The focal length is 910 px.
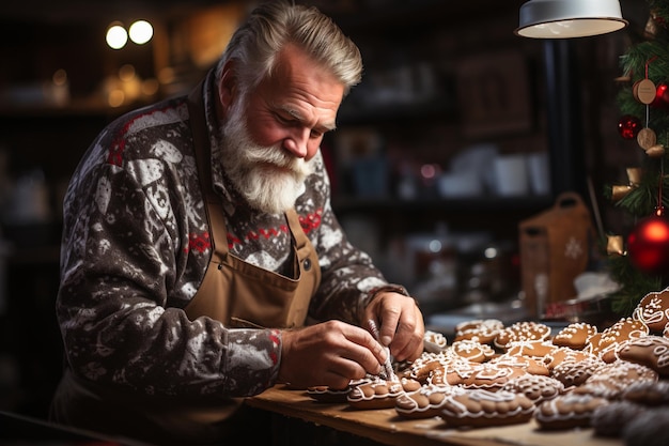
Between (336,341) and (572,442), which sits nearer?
(572,442)

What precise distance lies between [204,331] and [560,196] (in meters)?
1.81

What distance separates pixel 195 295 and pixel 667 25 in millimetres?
1478

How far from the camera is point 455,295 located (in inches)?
189

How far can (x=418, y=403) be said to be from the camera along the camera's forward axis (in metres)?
1.86

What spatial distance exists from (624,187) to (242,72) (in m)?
1.13

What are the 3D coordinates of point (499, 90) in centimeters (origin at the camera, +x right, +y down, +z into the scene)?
(94, -75, 515)

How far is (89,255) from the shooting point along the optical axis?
2178mm

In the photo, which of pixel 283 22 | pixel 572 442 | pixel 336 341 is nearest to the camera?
pixel 572 442

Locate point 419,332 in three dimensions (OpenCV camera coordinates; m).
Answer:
(0.22, 0.28, 2.36)

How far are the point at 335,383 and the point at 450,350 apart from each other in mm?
437

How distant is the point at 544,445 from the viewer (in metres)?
1.60

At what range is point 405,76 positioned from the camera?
5.40 m

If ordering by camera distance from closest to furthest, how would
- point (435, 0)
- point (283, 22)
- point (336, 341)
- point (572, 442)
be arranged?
1. point (572, 442)
2. point (336, 341)
3. point (283, 22)
4. point (435, 0)

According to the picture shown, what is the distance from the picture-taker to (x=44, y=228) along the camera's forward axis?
653 cm

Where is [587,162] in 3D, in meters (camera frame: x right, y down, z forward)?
(1.17, -0.28, 4.18)

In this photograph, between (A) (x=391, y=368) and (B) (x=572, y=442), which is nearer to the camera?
(B) (x=572, y=442)

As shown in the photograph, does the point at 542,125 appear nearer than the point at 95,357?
No

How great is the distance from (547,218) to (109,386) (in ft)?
5.87

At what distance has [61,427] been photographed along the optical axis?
182 cm

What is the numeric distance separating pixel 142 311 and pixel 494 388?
821mm

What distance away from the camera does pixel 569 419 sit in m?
1.66

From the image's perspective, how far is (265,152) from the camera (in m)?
2.44
